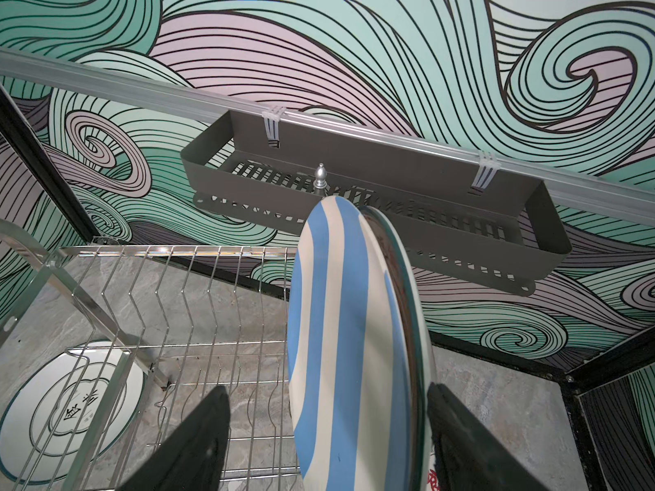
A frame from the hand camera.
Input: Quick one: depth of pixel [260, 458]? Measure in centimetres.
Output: It's roughly 44.5 cm from the lens.
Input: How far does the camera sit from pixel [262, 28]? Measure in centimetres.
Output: Its depth is about 32.6 cm.
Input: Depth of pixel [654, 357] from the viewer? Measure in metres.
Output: Roughly 0.463 m from the viewpoint.
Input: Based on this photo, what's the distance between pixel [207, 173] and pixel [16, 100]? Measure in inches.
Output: Just about 20.7 in.
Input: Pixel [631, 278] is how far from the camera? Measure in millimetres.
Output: Its depth is about 416 mm.
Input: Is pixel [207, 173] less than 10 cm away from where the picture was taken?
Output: No
